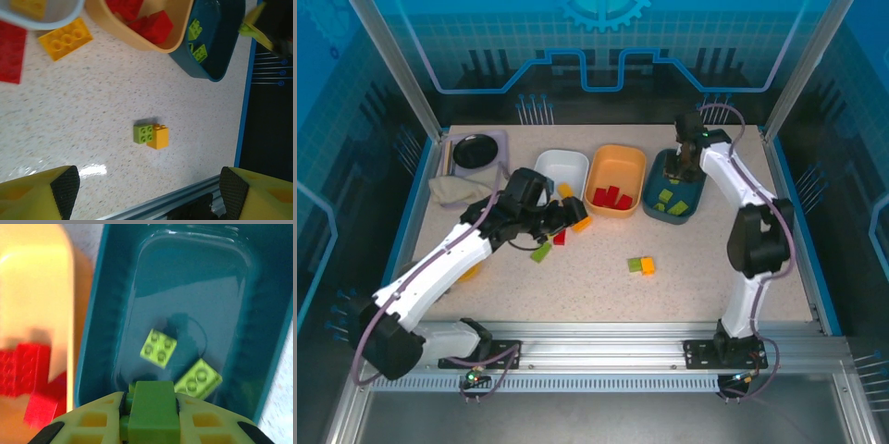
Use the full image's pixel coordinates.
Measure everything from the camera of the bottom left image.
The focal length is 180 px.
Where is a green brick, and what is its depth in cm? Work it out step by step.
Location: (153, 400)
Edges: (130, 412), (177, 412)
Apparent size = 177 - 130 = 47 px
Physical size ≈ 1.8 cm
Depth = focal length * physical size / apparent size = 180 * 1.8 / 47 = 6.9 cm
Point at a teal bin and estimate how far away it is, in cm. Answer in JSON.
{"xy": [98, 339], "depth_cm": 18.6}
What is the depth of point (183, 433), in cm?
5.5
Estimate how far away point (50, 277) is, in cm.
23.2
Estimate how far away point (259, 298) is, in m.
0.18
